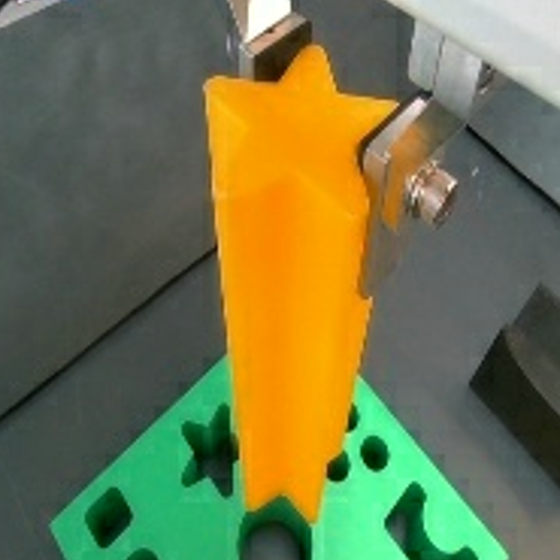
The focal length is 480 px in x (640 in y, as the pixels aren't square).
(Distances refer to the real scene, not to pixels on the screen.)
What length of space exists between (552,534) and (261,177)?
394 millimetres

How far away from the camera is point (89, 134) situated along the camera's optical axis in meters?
0.427

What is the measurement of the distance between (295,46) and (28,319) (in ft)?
1.159

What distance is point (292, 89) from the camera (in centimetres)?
13.5

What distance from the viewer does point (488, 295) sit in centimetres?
49.7

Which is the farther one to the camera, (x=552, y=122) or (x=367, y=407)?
(x=552, y=122)

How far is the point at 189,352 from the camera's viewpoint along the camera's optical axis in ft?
1.462

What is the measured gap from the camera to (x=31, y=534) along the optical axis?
362 millimetres

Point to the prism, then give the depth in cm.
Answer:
(210, 458), 39.3 cm

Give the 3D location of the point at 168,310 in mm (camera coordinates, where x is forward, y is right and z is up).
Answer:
(466, -109, -23)

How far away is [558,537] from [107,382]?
0.402m

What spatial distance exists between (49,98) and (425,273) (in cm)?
38.1

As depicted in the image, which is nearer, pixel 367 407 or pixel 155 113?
pixel 367 407

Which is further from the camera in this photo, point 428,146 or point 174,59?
point 174,59

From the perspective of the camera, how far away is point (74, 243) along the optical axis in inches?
16.74

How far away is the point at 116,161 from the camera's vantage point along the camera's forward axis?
0.441m

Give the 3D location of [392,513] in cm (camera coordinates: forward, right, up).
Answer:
(37.4, 9.1, -14.1)

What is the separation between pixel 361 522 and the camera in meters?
0.331
